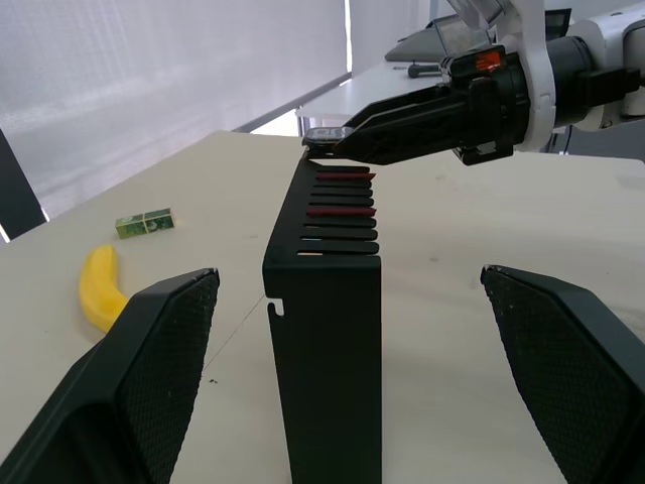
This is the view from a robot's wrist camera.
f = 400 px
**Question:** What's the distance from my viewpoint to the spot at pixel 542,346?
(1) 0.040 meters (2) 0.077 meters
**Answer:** 2

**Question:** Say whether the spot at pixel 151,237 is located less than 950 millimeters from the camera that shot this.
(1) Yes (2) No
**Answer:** 1

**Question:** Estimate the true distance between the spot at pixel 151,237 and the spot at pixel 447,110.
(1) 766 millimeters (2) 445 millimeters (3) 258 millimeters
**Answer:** 2

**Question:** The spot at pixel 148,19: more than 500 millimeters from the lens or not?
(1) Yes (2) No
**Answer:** 1

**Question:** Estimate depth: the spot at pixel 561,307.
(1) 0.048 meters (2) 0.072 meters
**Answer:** 2

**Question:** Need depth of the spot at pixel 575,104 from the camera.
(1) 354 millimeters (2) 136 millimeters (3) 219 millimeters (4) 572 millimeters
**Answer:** 3

